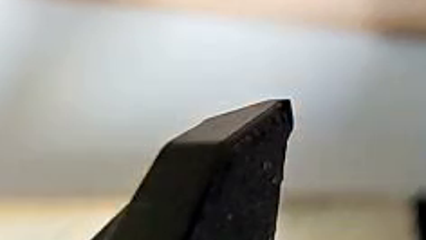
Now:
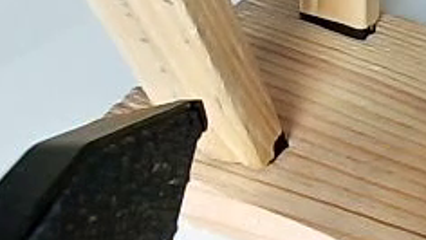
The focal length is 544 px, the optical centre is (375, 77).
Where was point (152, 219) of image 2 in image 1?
on the gripper
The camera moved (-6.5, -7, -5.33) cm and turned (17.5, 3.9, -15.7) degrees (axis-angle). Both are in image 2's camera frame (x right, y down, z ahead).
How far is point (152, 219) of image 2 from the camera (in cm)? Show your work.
In image 1: it moves with the camera, so can't triangulate
Estimated depth: about 8.1 cm
